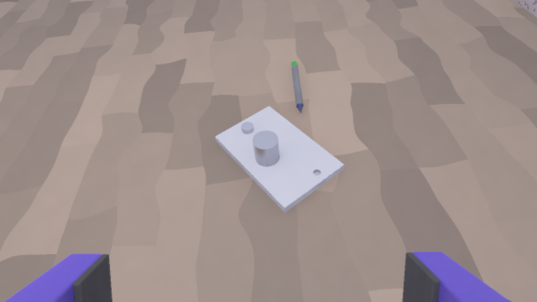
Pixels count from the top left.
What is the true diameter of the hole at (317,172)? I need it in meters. 0.008
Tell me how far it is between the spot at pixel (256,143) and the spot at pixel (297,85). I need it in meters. 0.148
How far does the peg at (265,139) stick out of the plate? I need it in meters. 0.029
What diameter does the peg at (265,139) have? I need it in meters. 0.028
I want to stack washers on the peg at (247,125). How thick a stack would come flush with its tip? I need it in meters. 0.007
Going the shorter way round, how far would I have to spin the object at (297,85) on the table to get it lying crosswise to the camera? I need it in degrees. 89
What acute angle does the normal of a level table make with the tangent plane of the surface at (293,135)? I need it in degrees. 90
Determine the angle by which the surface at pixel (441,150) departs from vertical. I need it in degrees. 90
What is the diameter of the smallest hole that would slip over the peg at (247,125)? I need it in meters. 0.015
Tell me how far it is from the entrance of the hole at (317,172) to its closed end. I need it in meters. 0.005
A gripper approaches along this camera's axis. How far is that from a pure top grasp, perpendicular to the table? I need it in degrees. 42
